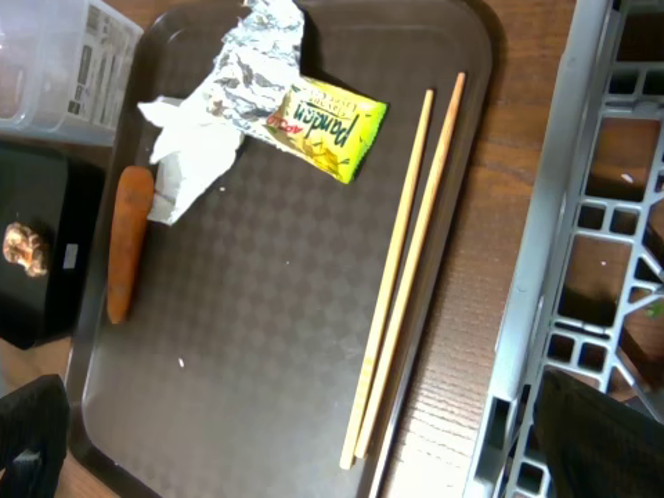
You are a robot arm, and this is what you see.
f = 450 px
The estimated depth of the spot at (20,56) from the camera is 49.2 centimeters.
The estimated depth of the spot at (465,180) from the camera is 26.9 centimeters.
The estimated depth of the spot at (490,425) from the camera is 16.7 centimeters.
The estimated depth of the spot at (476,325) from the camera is 26.1 centimeters.
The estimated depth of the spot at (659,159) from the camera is 21.4 centimeters.
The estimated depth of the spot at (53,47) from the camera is 32.0 centimeters.
